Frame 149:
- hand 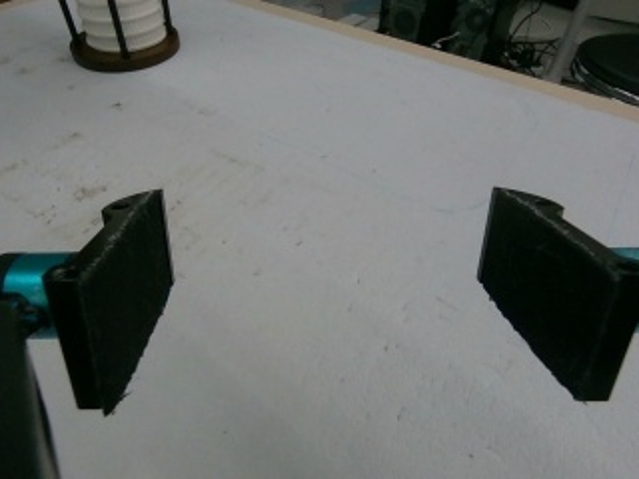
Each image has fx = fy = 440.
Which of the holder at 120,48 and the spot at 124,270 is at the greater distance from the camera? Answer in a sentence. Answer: When the holder at 120,48 and the spot at 124,270 are compared by camera distance, the farther is the holder at 120,48.
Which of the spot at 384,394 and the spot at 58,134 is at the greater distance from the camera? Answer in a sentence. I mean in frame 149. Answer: Checking the spot at 384,394 against the spot at 58,134, the farther from the camera turns out to be the spot at 58,134.
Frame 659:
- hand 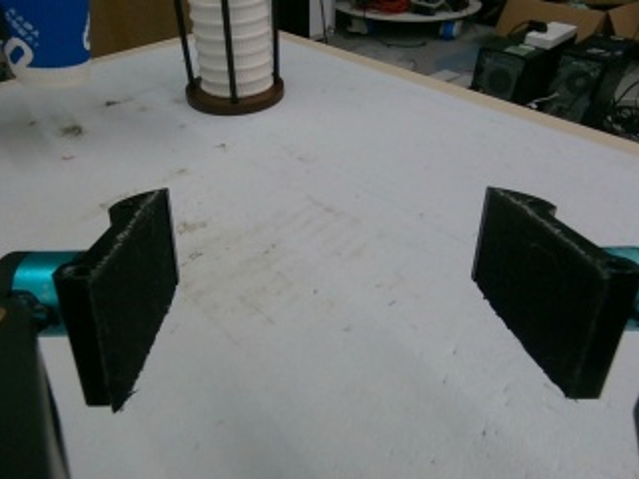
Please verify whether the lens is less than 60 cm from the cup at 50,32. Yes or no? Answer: yes
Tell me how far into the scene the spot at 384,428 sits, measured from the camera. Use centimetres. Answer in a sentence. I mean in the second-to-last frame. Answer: Relative to the camera, the spot at 384,428 sits at a depth of 18.6 cm.
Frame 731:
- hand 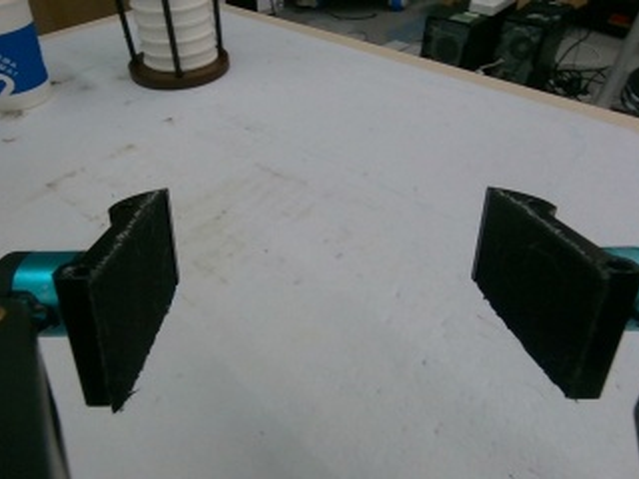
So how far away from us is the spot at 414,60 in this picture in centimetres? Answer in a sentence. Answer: The camera sees the spot at 414,60 at a depth of 48.3 cm.
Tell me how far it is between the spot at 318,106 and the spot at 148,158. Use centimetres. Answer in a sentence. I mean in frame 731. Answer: The straight-line distance between the spot at 318,106 and the spot at 148,158 is 16.1 cm.
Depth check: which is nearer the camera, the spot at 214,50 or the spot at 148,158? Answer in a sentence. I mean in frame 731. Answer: Measured from the camera, the closer of the spot at 214,50 and the spot at 148,158 is the spot at 148,158.
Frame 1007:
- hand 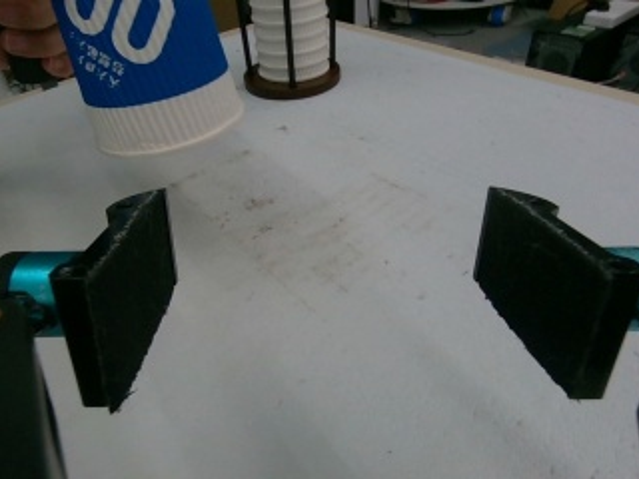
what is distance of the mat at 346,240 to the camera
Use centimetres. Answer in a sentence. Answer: The mat at 346,240 has a depth from the camera of 27.7 cm.
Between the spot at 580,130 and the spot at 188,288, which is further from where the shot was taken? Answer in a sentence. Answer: Checking the spot at 188,288 against the spot at 580,130, the farther from the camera turns out to be the spot at 580,130.
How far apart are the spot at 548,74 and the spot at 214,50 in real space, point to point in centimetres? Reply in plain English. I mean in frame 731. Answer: Straight-line distance, the spot at 548,74 to the spot at 214,50: 168.6 cm.
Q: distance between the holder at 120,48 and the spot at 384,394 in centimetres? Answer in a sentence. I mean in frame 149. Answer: distance from the holder at 120,48 to the spot at 384,394 is roughly 38.1 cm
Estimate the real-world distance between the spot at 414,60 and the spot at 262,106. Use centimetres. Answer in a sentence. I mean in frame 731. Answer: The 3D distance between the spot at 414,60 and the spot at 262,106 comes to 19.1 cm.
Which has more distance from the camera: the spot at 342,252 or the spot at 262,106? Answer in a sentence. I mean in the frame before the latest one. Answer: Comparing the spot at 262,106 with the spot at 342,252, the object at greater depth is the spot at 262,106.
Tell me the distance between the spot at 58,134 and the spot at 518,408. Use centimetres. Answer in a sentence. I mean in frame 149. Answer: Measured in 3D, the distance from the spot at 58,134 to the spot at 518,408 is 35.4 cm.
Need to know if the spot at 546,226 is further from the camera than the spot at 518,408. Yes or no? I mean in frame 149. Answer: no
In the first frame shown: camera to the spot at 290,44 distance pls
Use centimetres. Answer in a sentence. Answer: The depth at the spot at 290,44 is 45.1 cm.
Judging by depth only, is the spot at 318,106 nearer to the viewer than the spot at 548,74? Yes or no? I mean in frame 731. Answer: yes
